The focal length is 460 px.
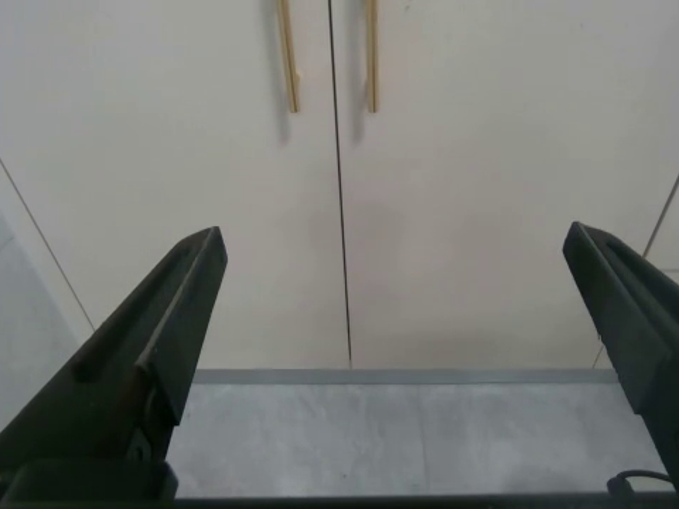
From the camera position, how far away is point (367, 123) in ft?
1.655

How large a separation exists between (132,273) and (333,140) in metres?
0.349

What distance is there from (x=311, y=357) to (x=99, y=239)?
35.4cm

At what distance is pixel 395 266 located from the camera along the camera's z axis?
24.65 inches

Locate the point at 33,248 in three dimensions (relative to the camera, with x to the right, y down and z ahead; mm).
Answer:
(-415, -8, 636)

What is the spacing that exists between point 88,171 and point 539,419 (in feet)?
2.577

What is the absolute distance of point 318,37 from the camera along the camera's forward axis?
1.492ft

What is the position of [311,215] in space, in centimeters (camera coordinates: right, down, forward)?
(-3.6, -4.8, 58.1)

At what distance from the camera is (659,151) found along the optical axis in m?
0.505

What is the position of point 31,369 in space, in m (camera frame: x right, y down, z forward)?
(-0.435, 0.163, 0.659)

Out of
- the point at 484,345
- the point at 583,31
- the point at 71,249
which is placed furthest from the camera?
the point at 484,345

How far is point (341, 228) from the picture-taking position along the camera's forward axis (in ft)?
1.942

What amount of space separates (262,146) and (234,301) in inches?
9.92

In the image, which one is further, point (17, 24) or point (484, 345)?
point (484, 345)

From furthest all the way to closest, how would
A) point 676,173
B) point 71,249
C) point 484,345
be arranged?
point 484,345 → point 71,249 → point 676,173

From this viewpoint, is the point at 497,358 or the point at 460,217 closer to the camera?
the point at 460,217

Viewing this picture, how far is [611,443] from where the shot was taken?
73.6 cm

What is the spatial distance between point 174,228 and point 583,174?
1.670 ft

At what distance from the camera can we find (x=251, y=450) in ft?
2.526

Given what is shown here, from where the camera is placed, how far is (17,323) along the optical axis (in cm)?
63.5

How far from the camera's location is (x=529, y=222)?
1.873 feet

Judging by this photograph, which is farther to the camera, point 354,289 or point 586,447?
point 586,447

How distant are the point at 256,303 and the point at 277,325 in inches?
2.13
